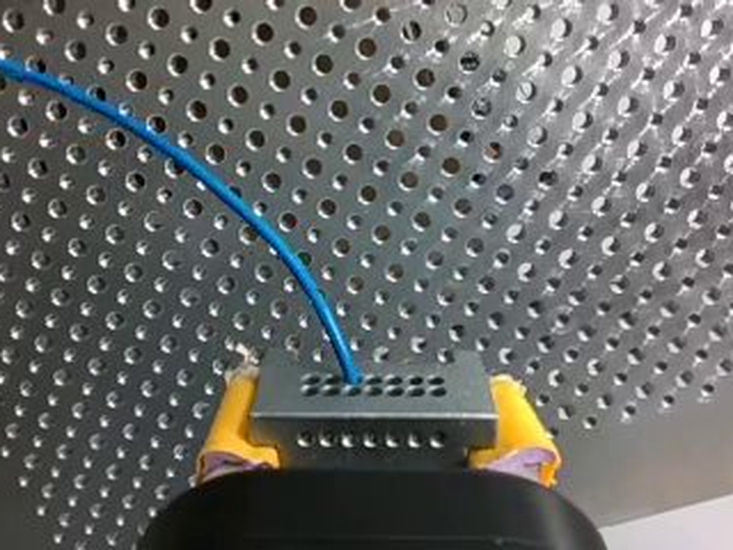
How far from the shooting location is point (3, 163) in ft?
1.05

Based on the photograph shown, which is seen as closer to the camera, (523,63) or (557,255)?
(523,63)

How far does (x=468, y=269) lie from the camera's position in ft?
1.09

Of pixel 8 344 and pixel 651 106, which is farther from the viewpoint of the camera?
pixel 8 344

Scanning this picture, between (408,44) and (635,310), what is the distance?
16.6 cm

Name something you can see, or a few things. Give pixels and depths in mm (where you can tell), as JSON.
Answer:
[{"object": "grey connector", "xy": [372, 413], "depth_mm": 115}, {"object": "blue cable", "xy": [184, 161]}]

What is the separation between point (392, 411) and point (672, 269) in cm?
25.8

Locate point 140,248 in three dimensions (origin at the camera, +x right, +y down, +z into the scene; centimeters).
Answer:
(-10.9, -1.3, 33.5)

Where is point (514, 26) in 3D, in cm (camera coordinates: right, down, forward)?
(6.3, -10.5, 29.7)

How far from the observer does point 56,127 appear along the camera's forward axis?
0.32 metres

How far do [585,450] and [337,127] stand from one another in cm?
21.0

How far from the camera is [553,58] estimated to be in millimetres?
301

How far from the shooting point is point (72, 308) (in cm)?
34.3

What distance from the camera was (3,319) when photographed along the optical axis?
34.7cm

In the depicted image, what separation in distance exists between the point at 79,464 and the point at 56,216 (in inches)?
5.43

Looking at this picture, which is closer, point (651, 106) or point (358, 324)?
point (651, 106)

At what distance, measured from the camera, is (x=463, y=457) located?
0.12 metres

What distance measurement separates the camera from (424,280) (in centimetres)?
33.9
